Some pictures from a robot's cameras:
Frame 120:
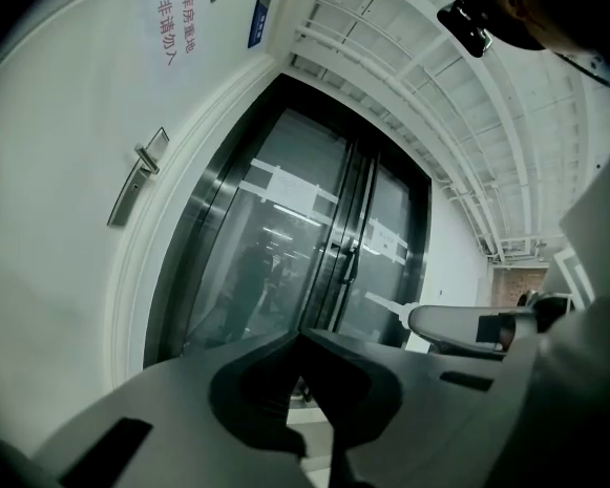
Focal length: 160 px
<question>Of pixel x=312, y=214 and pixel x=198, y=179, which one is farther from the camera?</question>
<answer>Pixel x=312, y=214, I'd say.</answer>
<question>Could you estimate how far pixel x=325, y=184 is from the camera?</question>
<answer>About 110.7 centimeters from the camera.</answer>
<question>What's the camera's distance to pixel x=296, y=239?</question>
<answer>About 98.1 centimeters.</answer>
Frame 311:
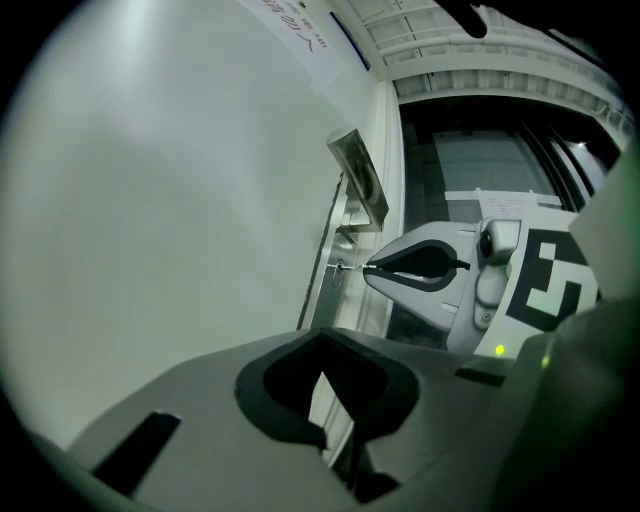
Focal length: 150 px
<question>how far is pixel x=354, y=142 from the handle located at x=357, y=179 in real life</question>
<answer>Best guess: 3.5 centimeters.</answer>
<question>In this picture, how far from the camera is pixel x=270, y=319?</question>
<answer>13.2 centimeters from the camera.</answer>
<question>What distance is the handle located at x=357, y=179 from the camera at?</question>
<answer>Somewhere near 12.6 centimeters.</answer>
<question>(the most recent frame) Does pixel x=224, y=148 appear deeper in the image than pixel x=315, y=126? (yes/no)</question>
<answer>no</answer>
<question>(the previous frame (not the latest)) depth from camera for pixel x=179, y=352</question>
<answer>The depth is 63.8 centimeters.</answer>
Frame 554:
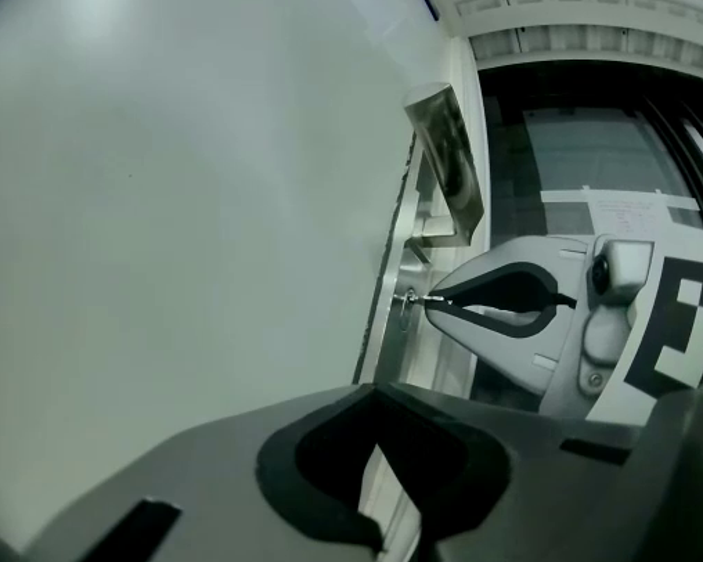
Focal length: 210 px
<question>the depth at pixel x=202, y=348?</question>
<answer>Estimated at 7.4 centimeters.</answer>
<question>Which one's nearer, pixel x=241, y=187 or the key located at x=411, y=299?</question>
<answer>Pixel x=241, y=187 is the nearer one.</answer>
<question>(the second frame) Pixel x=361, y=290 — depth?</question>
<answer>22.7 centimeters or so.</answer>
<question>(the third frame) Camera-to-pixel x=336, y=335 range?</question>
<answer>The depth is 13.2 centimeters.</answer>
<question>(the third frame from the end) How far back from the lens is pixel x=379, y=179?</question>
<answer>It's about 132.4 centimeters away.</answer>
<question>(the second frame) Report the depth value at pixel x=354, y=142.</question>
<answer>The depth is 9.5 centimeters.</answer>
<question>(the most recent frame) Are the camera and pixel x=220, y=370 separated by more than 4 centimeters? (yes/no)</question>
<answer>yes</answer>
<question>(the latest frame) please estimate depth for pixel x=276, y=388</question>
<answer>Roughly 9.9 centimeters.</answer>
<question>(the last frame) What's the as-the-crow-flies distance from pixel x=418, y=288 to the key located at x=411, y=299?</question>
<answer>I get 1.6 centimeters.</answer>
